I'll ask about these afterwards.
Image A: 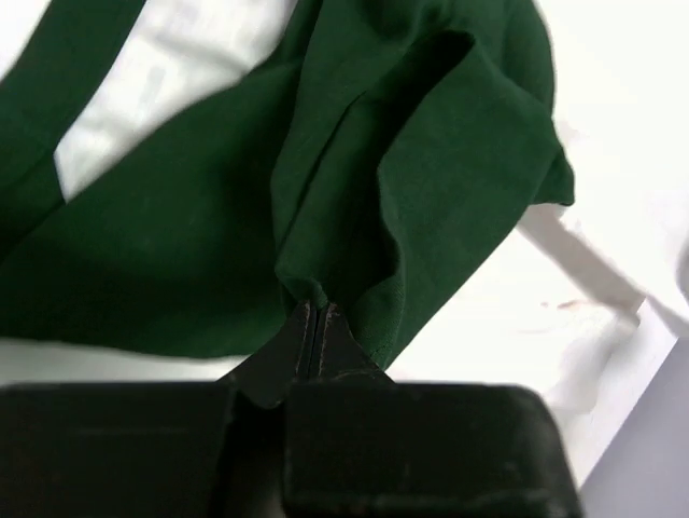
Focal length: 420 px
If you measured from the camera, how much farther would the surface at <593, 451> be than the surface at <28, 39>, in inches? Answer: about 20.8 inches
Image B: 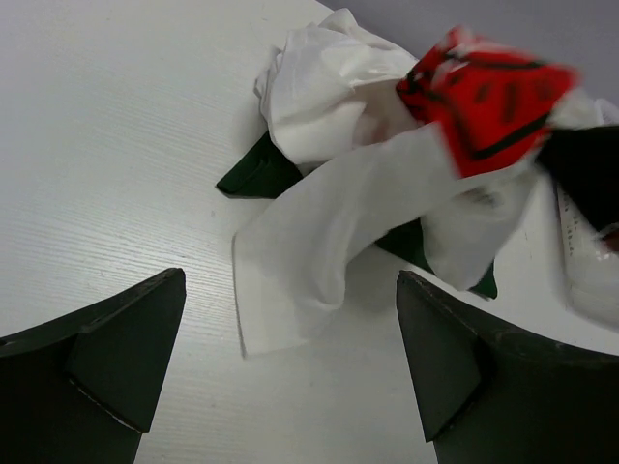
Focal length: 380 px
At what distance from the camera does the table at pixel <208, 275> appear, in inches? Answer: about 13.7 inches
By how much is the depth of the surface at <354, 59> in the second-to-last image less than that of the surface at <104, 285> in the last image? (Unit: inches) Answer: 4.9 inches
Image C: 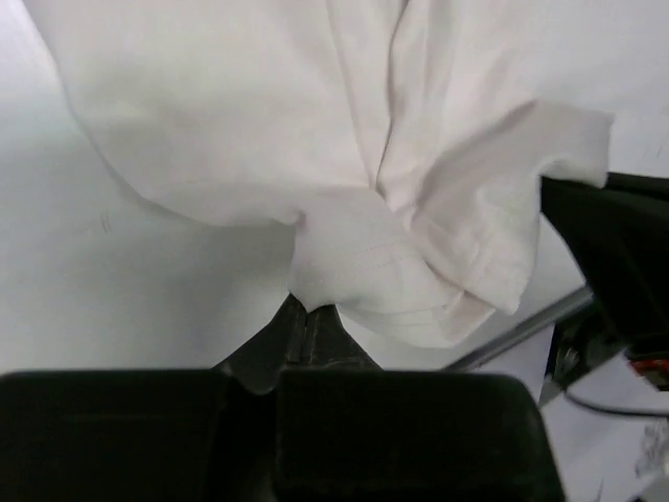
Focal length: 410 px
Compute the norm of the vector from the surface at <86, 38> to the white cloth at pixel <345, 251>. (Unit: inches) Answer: about 4.9 inches
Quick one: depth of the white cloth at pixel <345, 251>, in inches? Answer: about 5.8 inches
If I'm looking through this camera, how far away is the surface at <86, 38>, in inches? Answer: about 5.9 inches
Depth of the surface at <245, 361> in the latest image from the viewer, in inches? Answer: about 3.3 inches
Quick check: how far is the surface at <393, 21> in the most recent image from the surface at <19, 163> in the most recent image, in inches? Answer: about 6.9 inches
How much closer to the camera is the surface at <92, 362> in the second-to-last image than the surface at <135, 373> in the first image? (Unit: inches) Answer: 5.1 inches
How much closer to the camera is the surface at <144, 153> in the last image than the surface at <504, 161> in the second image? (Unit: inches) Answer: 1.8 inches
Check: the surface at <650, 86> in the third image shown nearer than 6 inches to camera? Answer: no
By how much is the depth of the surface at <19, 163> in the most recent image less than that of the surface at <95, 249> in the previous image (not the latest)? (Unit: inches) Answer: 6.0 inches
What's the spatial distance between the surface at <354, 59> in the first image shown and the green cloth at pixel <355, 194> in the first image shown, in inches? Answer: about 2.3 inches
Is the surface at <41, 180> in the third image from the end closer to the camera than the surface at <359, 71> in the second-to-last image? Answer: yes
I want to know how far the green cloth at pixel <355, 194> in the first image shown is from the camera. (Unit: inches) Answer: about 7.1 inches
